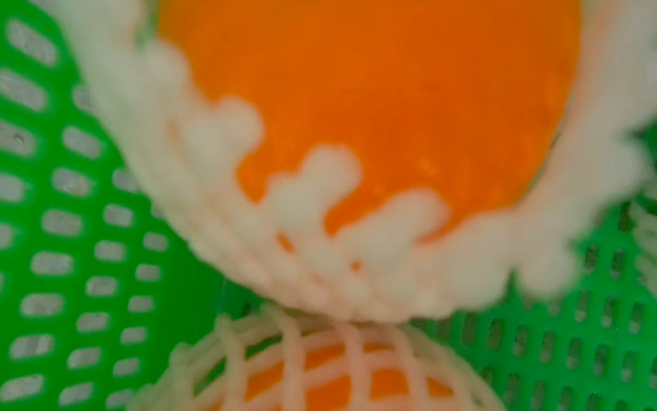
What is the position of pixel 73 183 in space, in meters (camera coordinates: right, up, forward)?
(-0.047, 0.003, 0.076)

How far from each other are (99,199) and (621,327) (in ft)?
0.409

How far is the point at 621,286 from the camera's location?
0.320 ft

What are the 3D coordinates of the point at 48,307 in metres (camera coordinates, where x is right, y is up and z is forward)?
(-0.052, -0.018, 0.074)

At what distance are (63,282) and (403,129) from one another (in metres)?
0.069

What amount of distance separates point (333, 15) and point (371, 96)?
1.0 centimetres

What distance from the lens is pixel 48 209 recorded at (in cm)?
7.2

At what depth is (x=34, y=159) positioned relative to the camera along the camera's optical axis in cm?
6.9

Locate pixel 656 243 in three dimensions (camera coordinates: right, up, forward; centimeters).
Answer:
(7.9, -0.9, 9.2)

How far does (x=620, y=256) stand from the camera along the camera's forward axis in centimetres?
10.0

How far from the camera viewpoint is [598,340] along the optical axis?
0.316ft

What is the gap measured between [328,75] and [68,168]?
5.4 cm

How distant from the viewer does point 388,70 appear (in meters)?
0.049

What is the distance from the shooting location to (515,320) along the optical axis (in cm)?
9.9

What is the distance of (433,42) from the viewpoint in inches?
1.92

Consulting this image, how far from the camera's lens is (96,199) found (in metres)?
0.080
